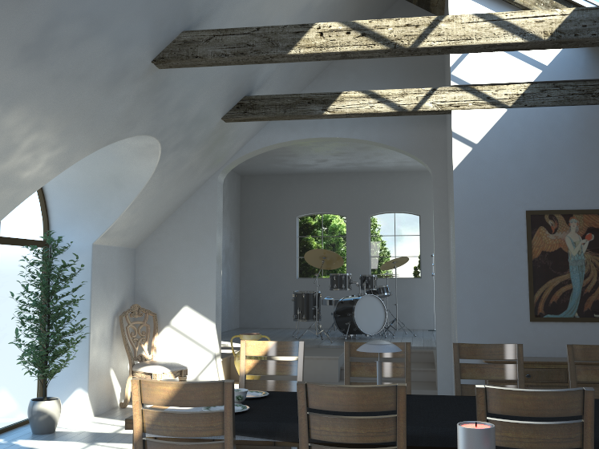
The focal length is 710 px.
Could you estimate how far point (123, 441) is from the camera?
6451 millimetres

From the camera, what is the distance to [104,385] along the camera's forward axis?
25.8 ft

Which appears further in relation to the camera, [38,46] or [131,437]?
[131,437]

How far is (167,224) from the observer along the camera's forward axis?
28.5 feet

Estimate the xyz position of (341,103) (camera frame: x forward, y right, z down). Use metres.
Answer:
(7.16, 0.43, -1.23)

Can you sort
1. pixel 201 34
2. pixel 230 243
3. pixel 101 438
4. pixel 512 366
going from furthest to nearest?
pixel 230 243 → pixel 101 438 → pixel 201 34 → pixel 512 366

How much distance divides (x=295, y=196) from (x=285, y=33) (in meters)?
8.51

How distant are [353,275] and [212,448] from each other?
10.4 metres

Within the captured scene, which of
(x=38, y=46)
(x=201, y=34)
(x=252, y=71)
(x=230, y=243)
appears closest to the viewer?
(x=38, y=46)

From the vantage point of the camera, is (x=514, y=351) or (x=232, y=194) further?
(x=232, y=194)

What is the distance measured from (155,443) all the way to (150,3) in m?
2.97

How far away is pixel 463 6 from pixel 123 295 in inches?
195

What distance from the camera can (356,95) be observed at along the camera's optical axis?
7144 mm

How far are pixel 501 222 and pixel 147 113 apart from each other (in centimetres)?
345

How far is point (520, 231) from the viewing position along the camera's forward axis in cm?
677

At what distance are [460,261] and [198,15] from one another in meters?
3.37

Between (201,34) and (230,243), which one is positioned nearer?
(201,34)

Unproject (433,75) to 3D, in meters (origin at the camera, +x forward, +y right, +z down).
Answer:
(8.29, 1.57, -1.75)

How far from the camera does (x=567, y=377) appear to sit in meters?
6.30

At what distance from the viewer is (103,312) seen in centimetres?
784

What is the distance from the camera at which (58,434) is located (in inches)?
265

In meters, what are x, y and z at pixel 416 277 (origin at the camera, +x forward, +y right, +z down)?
(13.32, 2.19, 0.99)

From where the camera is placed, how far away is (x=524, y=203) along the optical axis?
22.3 ft
